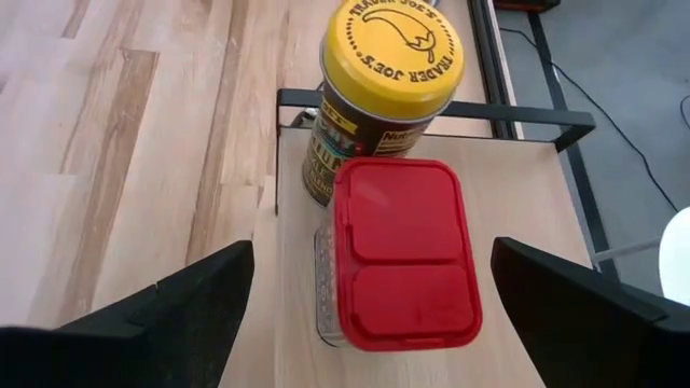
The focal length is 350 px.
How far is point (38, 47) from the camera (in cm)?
37.7
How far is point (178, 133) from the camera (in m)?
0.368
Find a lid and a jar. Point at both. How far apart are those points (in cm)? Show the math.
Lid: at (408, 292), depth: about 11.1 cm
Jar: at (391, 47), depth: about 11.3 cm
Gap across the image: about 7.8 cm
Depth gap = 11.3 - 11.1 = 0.2 cm
Total distance = sqrt(gap across the image^2 + depth gap^2) = sqrt(7.8^2 + 0.2^2) = 7.8 cm
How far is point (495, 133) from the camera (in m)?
0.418
